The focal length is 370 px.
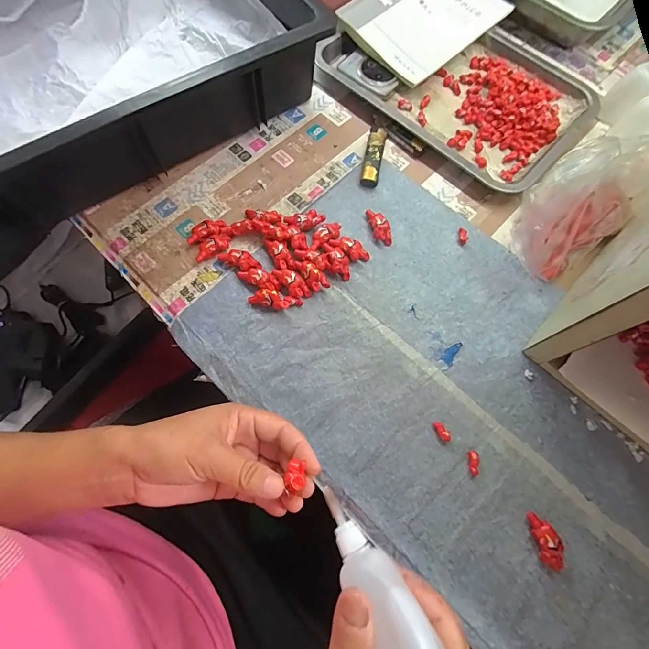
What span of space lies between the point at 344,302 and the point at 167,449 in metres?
0.200

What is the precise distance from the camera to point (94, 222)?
38.1 centimetres

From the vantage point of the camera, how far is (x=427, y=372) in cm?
33.9

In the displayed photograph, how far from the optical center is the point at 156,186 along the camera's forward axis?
1.301 feet

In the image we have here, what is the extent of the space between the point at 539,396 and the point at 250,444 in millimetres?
262

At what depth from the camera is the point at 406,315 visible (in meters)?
0.357

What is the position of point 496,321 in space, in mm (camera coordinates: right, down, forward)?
(169, -3, 359)

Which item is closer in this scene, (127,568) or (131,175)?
(127,568)

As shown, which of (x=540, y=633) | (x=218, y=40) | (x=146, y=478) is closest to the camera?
(x=146, y=478)

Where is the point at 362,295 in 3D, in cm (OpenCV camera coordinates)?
(3.8, -2.9, 36.3)

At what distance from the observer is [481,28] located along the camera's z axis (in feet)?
1.549

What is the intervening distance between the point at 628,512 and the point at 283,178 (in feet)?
1.480

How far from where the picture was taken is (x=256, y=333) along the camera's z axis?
34.5 centimetres

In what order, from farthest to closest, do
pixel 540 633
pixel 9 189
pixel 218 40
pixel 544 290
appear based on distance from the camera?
pixel 218 40, pixel 544 290, pixel 9 189, pixel 540 633

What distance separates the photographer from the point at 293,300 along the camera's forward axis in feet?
1.153

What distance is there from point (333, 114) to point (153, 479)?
16.67 inches

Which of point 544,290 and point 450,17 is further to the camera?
point 450,17

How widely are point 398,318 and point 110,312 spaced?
50.8cm

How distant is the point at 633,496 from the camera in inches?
12.21

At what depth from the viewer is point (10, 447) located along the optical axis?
284 millimetres

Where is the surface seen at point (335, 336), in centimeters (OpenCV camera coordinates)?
(1.1, 1.1, 34.8)

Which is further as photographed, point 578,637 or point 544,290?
point 544,290

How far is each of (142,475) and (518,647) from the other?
302 millimetres
